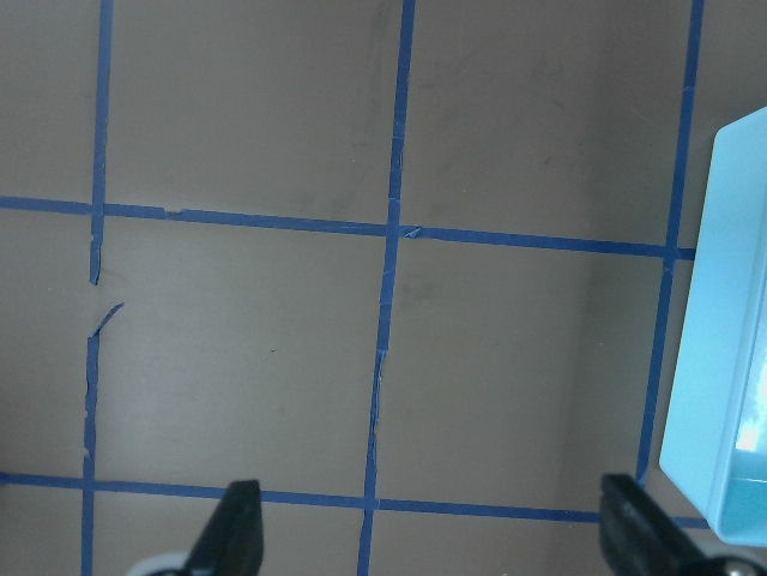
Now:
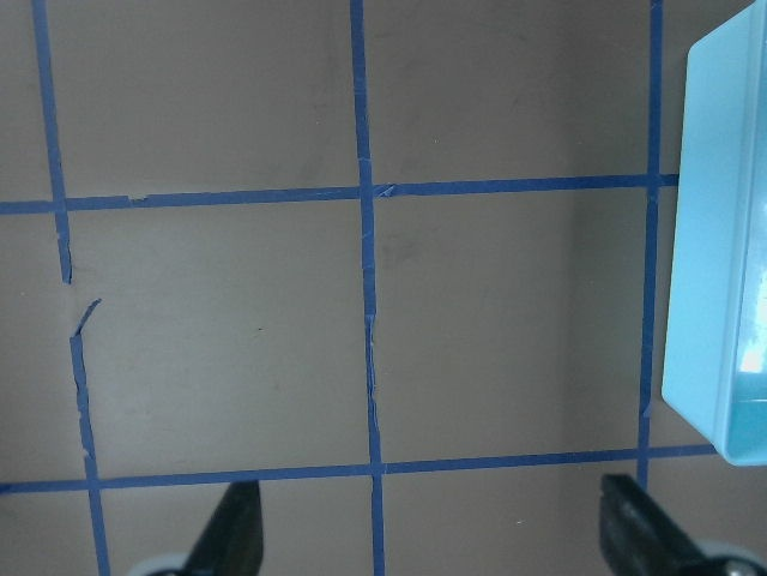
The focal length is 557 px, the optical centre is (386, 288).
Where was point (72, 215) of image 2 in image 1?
[108, 220]
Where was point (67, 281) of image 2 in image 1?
[94, 282]
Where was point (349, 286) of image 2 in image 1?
[365, 319]
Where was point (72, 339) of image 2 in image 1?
[90, 338]
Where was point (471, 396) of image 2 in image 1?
[471, 442]
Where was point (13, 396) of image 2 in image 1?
[24, 388]
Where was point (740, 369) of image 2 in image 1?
[737, 446]
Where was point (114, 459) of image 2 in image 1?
[112, 461]
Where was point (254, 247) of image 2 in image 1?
[278, 271]
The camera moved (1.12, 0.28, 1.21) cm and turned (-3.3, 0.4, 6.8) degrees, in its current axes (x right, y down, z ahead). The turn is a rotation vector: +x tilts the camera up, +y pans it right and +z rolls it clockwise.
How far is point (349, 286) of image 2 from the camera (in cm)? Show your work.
Match in image 1: (365, 319)
Lens distortion: small
With the camera's turn undone = (365, 319) rotated by (3.3, -0.4, -6.8) degrees = (363, 289)
Shift in x = 363 − 349 = 14 px
Pixels from centre = 363 − 386 = -23 px
Depth = (focal length × move right − pixels from centre × move ahead) ÷ shift = (557 × 1.12 − (-23) × 1.21) ÷ 14 = (623.84 − (-27.83)) ÷ 14 = 651.67 ÷ 14 = 46.5 cm
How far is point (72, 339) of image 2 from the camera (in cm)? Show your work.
Match in image 1: (90, 338)
Lens distortion: small
With the camera's turn undone = (90, 338) rotated by (3.3, -0.4, -6.8) degrees = (93, 341)
Shift in x = 93 − 72 = 21 px
Pixels from centre = 93 − 386 = -293 px
Depth = (focal length × move right − pixels from centre × move ahead) ÷ shift = (557 × 1.12 − (-293) × 1.21) ÷ 21 = (623.84 − (-354.53)) ÷ 21 = 978.37 ÷ 21 = 46.6 cm
